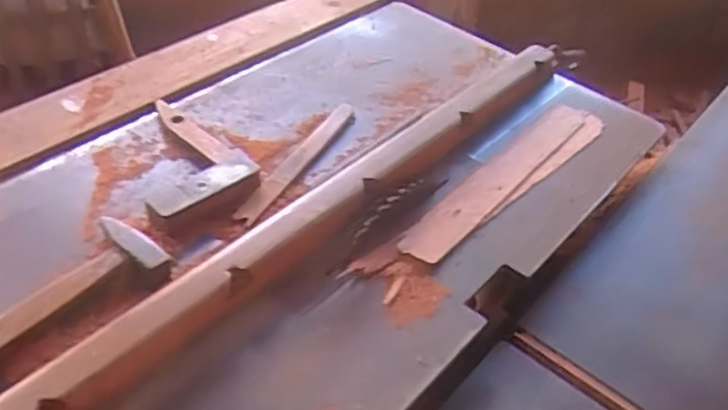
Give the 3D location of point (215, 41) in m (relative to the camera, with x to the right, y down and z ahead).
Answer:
(-0.222, -0.244, 1.034)

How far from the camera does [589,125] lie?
0.99m

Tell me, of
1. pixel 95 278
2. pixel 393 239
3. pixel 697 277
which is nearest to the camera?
pixel 95 278

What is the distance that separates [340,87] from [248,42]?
0.615ft

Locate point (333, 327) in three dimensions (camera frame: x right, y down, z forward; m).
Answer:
(-0.030, 0.119, 0.672)

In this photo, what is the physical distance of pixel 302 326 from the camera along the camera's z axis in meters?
0.67

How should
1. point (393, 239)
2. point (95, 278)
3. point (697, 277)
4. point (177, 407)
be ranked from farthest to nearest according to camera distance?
point (697, 277), point (393, 239), point (95, 278), point (177, 407)

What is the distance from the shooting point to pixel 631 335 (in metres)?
0.77

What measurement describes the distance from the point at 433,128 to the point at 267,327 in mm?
360

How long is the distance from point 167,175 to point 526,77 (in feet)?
1.76

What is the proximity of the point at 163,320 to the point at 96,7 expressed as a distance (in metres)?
1.66

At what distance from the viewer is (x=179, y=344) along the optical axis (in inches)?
24.11

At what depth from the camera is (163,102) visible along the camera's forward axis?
0.89m

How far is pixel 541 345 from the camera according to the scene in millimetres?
724

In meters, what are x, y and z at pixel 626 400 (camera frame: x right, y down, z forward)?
(0.265, 0.197, 0.698)

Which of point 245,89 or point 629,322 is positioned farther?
point 245,89

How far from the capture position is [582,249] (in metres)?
0.86

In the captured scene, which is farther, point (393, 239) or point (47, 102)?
point (47, 102)

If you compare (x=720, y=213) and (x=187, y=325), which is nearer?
(x=187, y=325)

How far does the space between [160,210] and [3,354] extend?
202mm

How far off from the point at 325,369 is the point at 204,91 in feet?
1.52

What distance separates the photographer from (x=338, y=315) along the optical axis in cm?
68.1

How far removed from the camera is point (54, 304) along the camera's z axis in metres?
0.63
